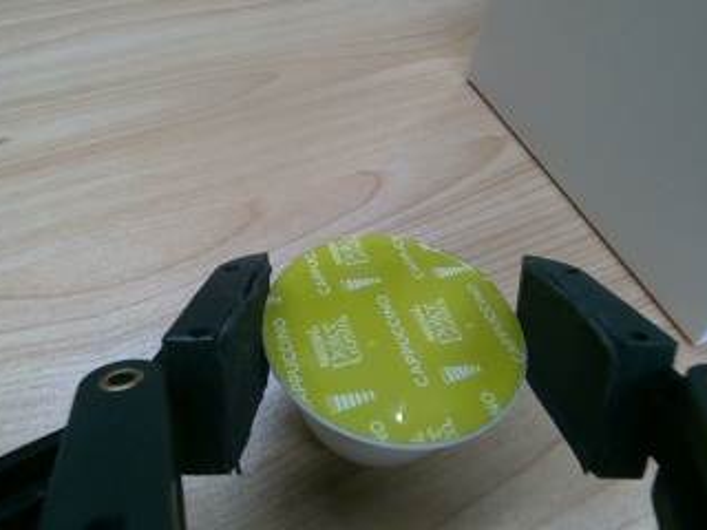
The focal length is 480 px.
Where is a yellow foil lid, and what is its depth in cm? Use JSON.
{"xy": [394, 334], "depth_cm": 8.7}
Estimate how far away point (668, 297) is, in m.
0.136
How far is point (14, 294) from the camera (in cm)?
13.5
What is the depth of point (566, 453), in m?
0.119
